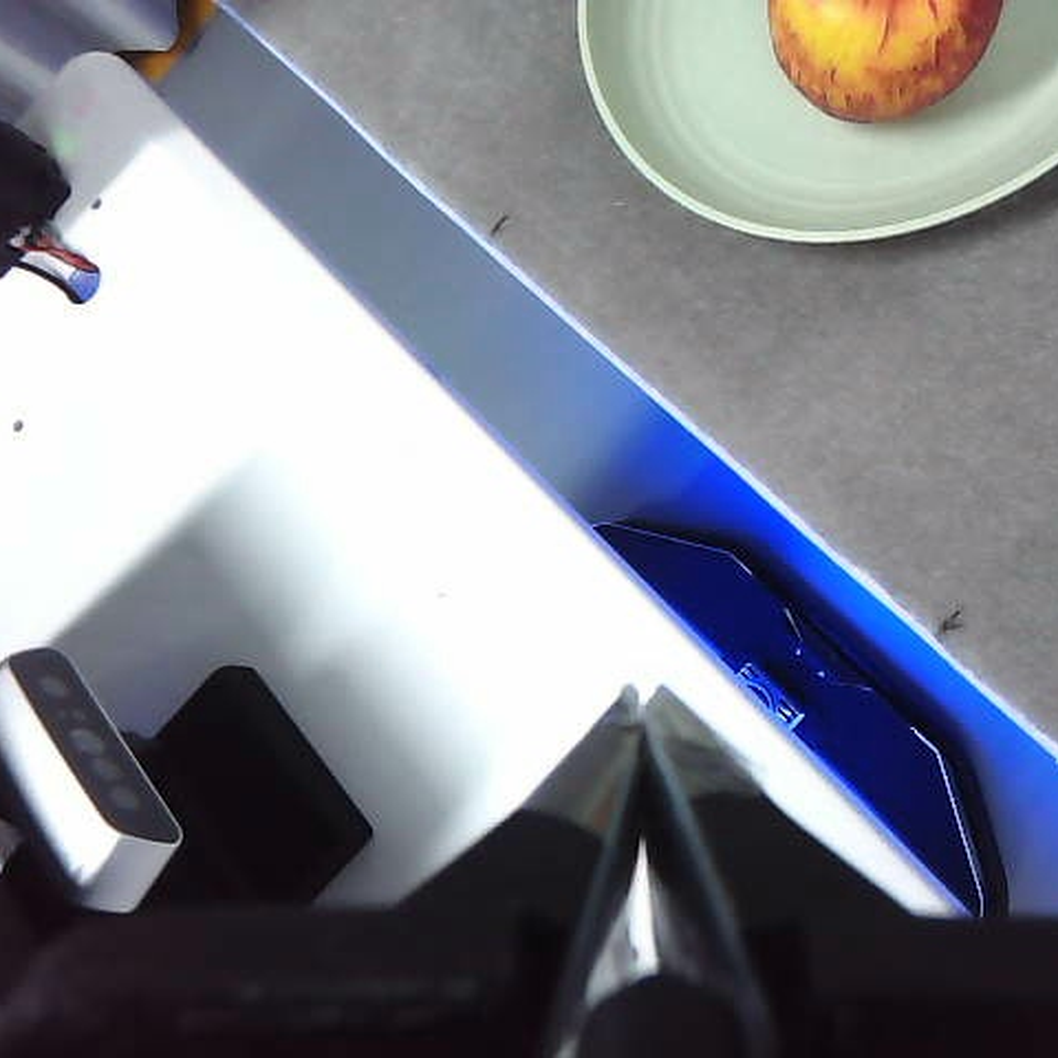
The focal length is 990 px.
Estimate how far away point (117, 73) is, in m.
0.46
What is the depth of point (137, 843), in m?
0.26
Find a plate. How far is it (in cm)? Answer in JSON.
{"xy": [719, 120], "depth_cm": 35.2}
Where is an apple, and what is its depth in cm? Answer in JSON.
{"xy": [882, 47], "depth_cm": 27.8}
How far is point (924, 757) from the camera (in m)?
0.88
